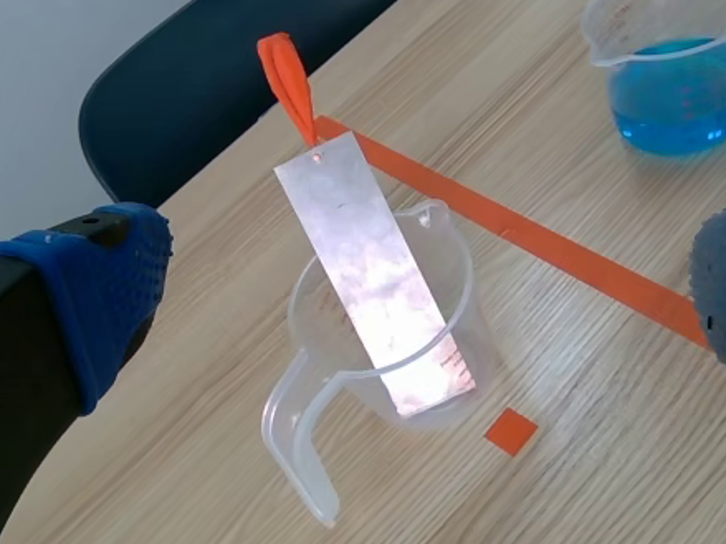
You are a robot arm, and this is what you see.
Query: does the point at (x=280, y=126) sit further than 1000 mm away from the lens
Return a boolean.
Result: false
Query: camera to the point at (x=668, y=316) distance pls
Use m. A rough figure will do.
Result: 0.33 m
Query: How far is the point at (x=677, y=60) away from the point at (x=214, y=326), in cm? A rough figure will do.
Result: 34 cm
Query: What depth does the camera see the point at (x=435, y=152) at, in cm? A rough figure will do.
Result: 48 cm
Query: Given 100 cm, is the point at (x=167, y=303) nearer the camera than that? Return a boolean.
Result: true
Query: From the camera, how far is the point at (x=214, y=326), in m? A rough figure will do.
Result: 0.47 m
